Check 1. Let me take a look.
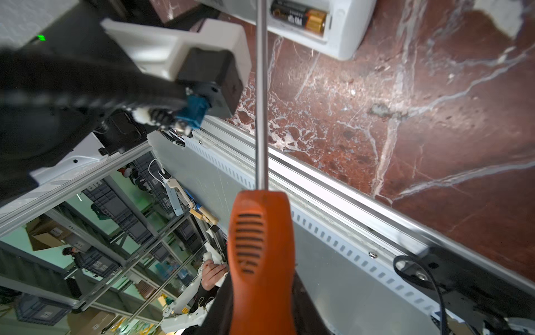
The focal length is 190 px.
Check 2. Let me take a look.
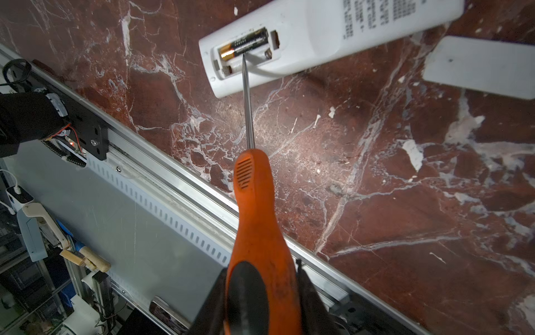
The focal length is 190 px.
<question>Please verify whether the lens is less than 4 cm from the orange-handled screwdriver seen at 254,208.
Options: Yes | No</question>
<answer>No</answer>
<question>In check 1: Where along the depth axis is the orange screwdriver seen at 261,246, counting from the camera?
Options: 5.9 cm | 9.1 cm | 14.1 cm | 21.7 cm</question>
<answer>5.9 cm</answer>
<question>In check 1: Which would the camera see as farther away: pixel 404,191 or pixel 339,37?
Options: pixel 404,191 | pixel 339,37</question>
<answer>pixel 404,191</answer>
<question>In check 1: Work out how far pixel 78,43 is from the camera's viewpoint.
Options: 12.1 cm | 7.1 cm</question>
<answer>12.1 cm</answer>
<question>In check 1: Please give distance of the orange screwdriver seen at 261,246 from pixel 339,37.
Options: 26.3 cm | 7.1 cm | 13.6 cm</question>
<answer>13.6 cm</answer>
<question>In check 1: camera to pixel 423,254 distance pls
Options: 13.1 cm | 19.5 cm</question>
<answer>19.5 cm</answer>
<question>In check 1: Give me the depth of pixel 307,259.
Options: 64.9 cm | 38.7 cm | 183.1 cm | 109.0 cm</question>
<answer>38.7 cm</answer>
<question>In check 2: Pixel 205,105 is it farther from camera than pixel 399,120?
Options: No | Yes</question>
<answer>Yes</answer>
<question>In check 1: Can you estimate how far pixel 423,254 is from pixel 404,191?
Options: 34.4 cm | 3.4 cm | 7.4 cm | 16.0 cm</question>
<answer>7.4 cm</answer>
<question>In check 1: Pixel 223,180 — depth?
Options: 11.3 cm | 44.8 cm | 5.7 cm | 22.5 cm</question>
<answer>44.8 cm</answer>
